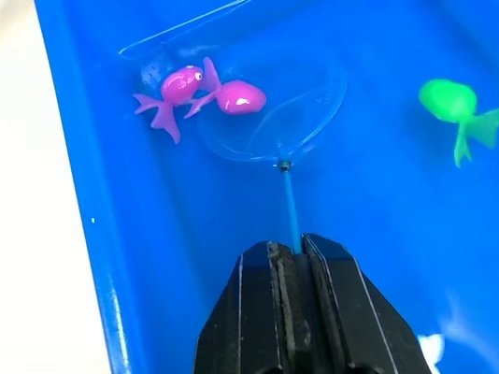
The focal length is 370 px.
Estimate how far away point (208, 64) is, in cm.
18.7
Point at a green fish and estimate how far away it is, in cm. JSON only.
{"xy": [450, 100], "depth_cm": 14.9}
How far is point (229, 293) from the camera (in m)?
0.07
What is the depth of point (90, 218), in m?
0.11
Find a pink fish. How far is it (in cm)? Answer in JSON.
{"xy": [237, 97], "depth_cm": 16.3}
